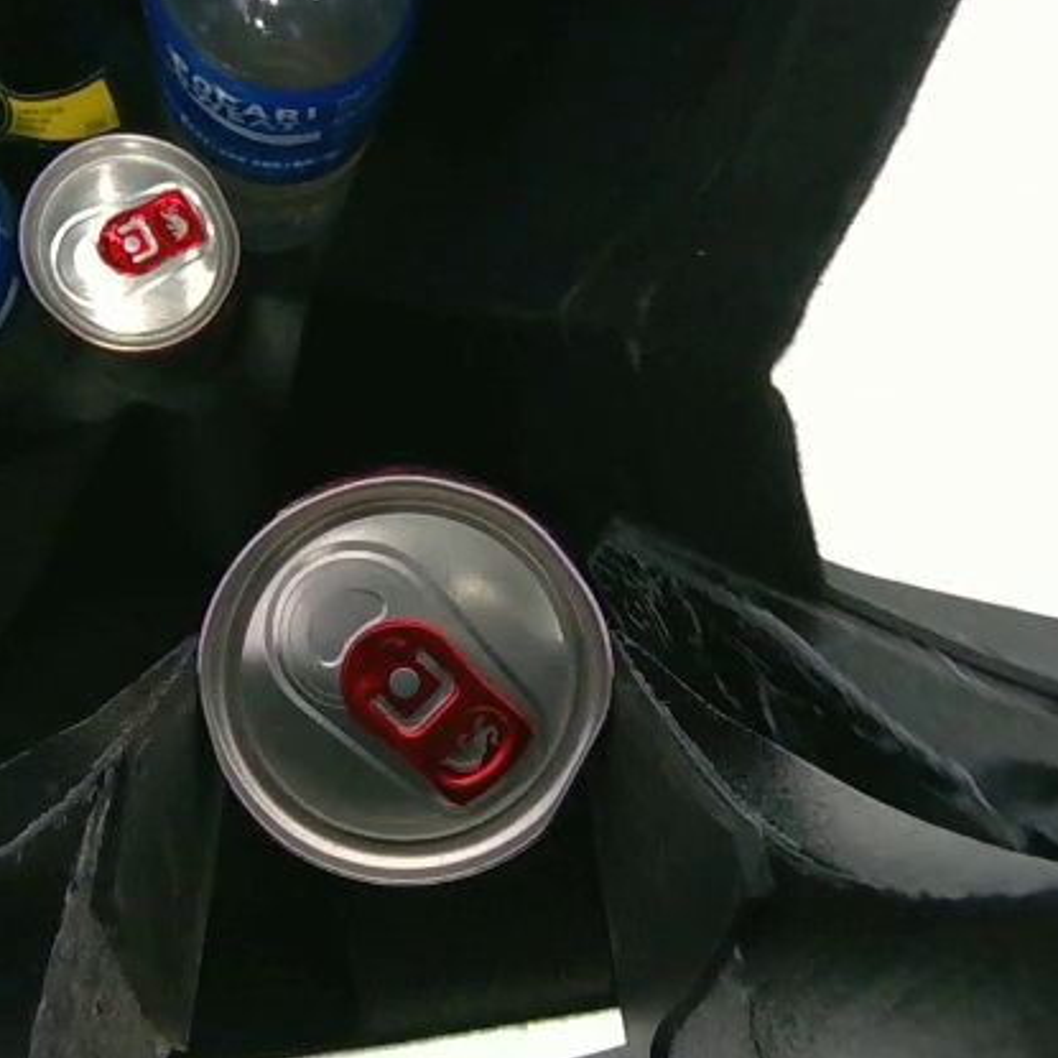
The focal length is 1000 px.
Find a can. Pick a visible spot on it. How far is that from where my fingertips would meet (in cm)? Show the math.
Where the fingertips would meet: pixel (408, 659), depth ≈ 14.9 cm
Can: pixel (409, 669), depth ≈ 12.5 cm
Ahead = object depth − fingertip depth = 12.5 − 14.9 = -2.4 cm
Right of the fingertips ≈ 0.0 cm
Down from the fingertips ≈ -0.2 cm
Straight-line distance = √(ahead² + right² + down²) = √((-2.4)² + 0.0² + (-0.2)²) = 2.4 cm
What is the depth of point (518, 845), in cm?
12.0
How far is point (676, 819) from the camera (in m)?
0.100
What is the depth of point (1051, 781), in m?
0.100
